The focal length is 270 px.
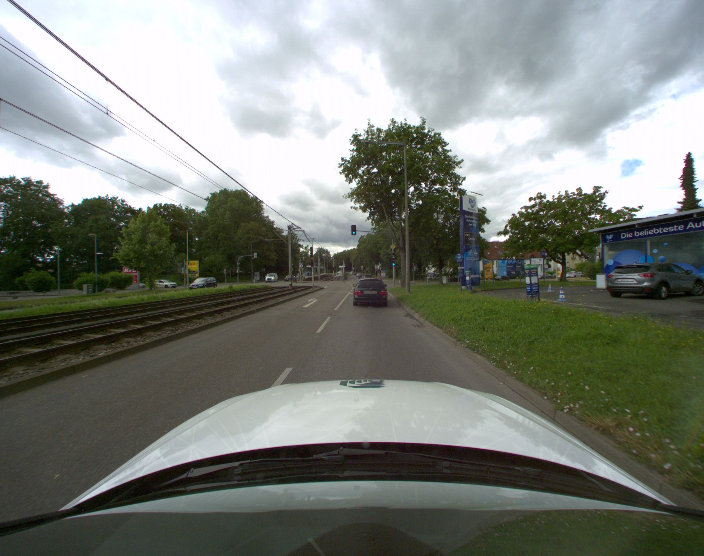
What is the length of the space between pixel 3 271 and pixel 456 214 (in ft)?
236

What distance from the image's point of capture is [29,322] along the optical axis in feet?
29.7

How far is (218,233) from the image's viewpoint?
6438cm

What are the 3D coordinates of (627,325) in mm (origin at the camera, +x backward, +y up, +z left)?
(-5082, -892, -5239)

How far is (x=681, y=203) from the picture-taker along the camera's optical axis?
1280 inches

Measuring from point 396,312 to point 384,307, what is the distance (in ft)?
5.68

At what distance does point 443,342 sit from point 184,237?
78.2m

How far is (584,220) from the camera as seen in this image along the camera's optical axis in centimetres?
2651

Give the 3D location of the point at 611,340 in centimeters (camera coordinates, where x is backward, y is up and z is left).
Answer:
(-436, -101, -422)

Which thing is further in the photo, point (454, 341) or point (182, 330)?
point (182, 330)

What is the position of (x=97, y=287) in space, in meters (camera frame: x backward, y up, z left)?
(-29.38, -0.96, 26.68)

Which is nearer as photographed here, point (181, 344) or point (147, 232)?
point (181, 344)

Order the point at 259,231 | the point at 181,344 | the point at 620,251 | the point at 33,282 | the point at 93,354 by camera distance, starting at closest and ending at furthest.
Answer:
1. the point at 93,354
2. the point at 181,344
3. the point at 620,251
4. the point at 33,282
5. the point at 259,231

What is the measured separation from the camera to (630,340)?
417cm

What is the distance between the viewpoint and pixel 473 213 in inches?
856

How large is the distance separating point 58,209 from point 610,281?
83968 millimetres

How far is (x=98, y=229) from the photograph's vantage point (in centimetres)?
5065

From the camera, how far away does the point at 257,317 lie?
33.5 ft

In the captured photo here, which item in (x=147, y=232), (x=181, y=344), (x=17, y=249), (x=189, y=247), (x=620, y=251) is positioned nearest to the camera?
(x=181, y=344)

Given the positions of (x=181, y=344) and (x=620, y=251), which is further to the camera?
(x=620, y=251)

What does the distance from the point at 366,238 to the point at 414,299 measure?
6569 cm

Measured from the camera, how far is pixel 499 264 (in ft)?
77.4

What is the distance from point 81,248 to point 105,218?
9.13 meters
